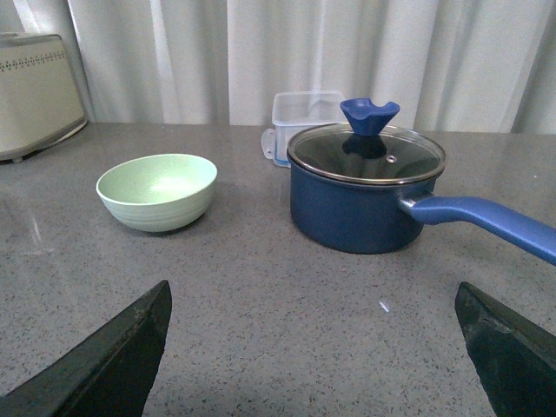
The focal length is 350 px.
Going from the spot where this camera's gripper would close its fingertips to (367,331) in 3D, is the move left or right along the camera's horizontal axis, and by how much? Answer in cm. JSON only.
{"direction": "right", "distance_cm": 6.3}

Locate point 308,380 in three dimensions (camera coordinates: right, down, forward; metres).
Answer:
(0.021, 0.116, 0.239)

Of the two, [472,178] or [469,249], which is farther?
[472,178]

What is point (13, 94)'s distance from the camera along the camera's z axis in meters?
0.539

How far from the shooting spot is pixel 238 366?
0.816ft

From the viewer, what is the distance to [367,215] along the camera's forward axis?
0.328m

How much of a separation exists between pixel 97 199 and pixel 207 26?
41.3 cm

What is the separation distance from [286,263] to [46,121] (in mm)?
544

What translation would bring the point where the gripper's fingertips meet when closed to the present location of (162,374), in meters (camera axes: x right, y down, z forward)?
(-0.089, 0.092, 0.142)

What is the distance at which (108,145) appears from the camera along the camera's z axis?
64.3 cm

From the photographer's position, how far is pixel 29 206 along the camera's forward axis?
1.474 ft

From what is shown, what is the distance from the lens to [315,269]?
1.112 ft

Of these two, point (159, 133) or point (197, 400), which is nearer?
point (197, 400)

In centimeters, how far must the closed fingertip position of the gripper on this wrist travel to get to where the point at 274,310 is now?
20.3

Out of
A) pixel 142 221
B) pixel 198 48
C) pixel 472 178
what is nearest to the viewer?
pixel 142 221

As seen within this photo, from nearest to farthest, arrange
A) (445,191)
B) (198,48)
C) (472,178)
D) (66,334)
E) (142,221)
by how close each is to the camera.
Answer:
(66,334)
(142,221)
(445,191)
(472,178)
(198,48)

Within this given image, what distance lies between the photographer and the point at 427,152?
35.9cm

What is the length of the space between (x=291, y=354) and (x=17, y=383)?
0.192m

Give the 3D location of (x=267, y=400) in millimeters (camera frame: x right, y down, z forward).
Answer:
(-7, 124, 227)

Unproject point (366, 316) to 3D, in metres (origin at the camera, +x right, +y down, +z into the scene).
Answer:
(0.073, 0.086, 0.287)

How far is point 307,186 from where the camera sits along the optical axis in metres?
0.348

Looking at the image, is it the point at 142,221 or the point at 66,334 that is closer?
the point at 66,334

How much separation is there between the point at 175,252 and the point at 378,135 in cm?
24.6

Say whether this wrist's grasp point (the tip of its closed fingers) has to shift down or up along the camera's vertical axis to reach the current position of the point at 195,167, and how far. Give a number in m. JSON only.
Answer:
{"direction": "up", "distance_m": 0.081}

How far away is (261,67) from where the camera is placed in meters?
0.683

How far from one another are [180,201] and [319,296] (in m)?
0.168

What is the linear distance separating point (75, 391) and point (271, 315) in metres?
0.237
